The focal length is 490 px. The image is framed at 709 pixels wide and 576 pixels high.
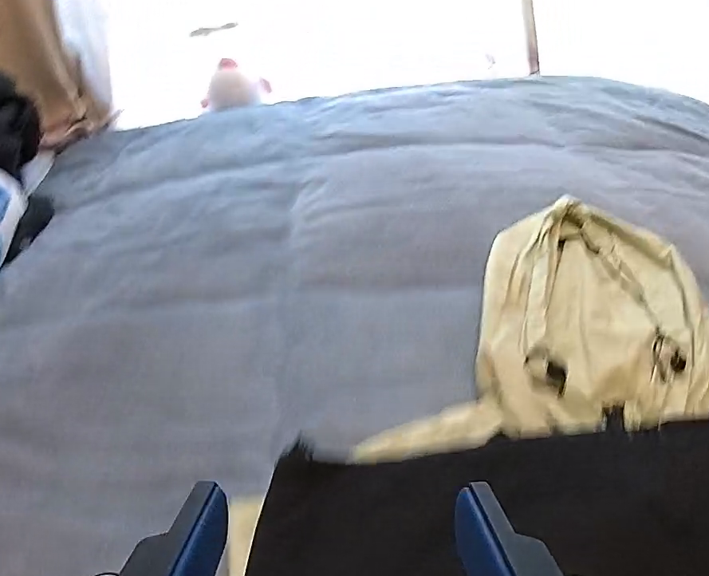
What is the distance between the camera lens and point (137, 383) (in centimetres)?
44.7

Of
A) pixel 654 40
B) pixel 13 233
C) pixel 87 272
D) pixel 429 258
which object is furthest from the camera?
pixel 654 40

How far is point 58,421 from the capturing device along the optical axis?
41.8 centimetres

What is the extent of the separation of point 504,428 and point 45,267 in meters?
0.677

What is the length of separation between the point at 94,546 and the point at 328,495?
199 millimetres

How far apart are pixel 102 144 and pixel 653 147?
3.858ft

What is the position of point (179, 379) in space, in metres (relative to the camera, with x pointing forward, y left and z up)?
(0.445, 0.168, -0.084)

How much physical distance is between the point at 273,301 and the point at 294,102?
0.708 meters

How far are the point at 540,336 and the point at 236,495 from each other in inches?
11.19

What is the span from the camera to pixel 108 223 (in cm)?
71.2

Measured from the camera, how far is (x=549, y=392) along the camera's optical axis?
0.364 metres

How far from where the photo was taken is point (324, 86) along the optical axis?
1.182 meters

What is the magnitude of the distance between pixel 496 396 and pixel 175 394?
0.945ft

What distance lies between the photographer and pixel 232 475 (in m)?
0.362

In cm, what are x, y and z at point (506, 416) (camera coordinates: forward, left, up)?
(35.3, -11.7, -9.5)

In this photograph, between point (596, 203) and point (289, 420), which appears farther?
point (596, 203)

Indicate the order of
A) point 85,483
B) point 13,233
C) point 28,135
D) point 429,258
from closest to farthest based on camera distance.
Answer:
point 85,483
point 429,258
point 13,233
point 28,135

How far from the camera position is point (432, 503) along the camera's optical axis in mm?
300

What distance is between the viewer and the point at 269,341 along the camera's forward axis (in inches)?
18.65

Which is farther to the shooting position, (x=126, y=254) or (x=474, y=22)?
(x=474, y=22)

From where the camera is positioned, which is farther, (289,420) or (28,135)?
(28,135)

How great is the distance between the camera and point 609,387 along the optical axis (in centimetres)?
36.5

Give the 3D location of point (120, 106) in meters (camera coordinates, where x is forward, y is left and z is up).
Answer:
(1.151, 0.612, 0.510)
